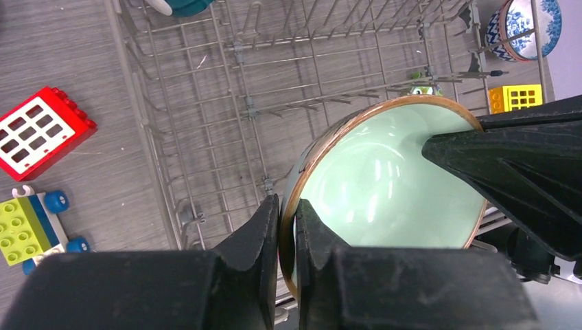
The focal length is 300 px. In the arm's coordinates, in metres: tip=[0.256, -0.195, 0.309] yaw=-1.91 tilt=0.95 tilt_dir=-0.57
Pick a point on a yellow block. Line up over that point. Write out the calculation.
Yellow block: pixel (25, 243)
Where the gripper would land: (227, 187)
Gap right in the picture ≈ -0.213 m
Gap up in the picture ≈ -0.056 m
Picture right, in the arm's axes = (cos(yaw), sin(yaw)) = (cos(-1.91), sin(-1.91)) = (-0.333, -0.943)
Picture up, in the arm's axes = (-sin(yaw), cos(yaw)) = (0.943, -0.333)
Move = gap right × picture right + gap up × picture up = -0.213 × (-0.333, -0.943) + (-0.056) × (0.943, -0.333) = (0.018, 0.220) m
New position = tip + move = (0.256, -0.195) + (0.018, 0.220) = (0.274, 0.025) m
Length of the move = √(0.018² + 0.220²) = 0.221 m
Lined up before the move (within 0.02 m)? 0.221 ≥ 0.02, so no
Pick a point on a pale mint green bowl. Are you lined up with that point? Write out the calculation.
Pale mint green bowl: pixel (390, 202)
Where the gripper would land: (227, 187)
Gap right in the picture ≈ 0.071 m
Gap up in the picture ≈ -0.003 m
Picture right, in the arm's axes = (cos(yaw), sin(yaw)) = (cos(-1.91), sin(-1.91)) = (-0.333, -0.943)
Picture up, in the arm's axes = (-sin(yaw), cos(yaw)) = (0.943, -0.333)
Move = gap right × picture right + gap up × picture up = 0.071 × (-0.333, -0.943) + (-0.003) × (0.943, -0.333) = (-0.026, -0.066) m
New position = tip + move = (0.256, -0.195) + (-0.026, -0.066) = (0.230, -0.261) m
Length of the move = √((-0.026)² + (-0.066)²) = 0.071 m
Lined up (within 0.02 m)? 0.071 ≥ 0.02, so no
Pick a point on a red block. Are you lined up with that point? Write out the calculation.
Red block: pixel (45, 127)
Where the gripper would land: (227, 187)
Gap right in the picture ≈ -0.210 m
Gap up in the picture ≈ 0.070 m
Picture right, in the arm's axes = (cos(yaw), sin(yaw)) = (cos(-1.91), sin(-1.91)) = (-0.333, -0.943)
Picture up, in the arm's axes = (-sin(yaw), cos(yaw)) = (0.943, -0.333)
Move = gap right × picture right + gap up × picture up = -0.210 × (-0.333, -0.943) + 0.070 × (0.943, -0.333) = (0.136, 0.175) m
New position = tip + move = (0.256, -0.195) + (0.136, 0.175) = (0.392, -0.020) m
Length of the move = √(0.136² + 0.175²) = 0.222 m
Lined up (within 0.02 m)? 0.222 ≥ 0.02, so no
